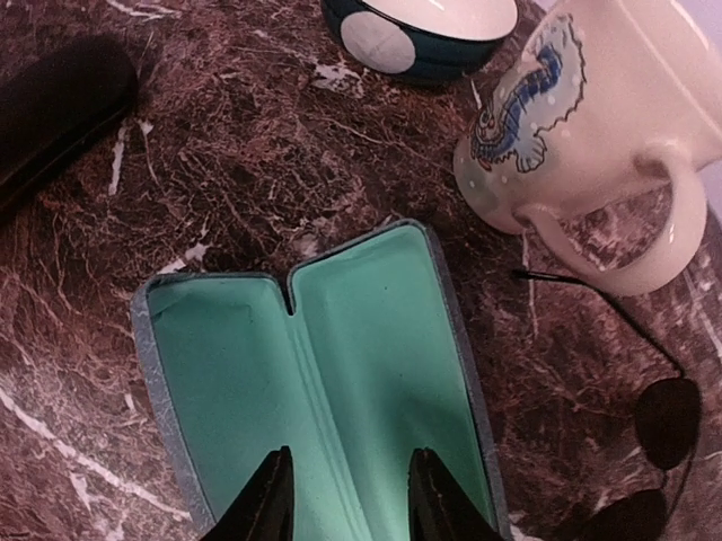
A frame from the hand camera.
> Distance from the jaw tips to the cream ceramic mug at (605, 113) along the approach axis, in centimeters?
5 centimeters more.
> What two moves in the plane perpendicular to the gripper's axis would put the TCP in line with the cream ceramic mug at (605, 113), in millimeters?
Go 83 millimeters right and 91 millimeters up.
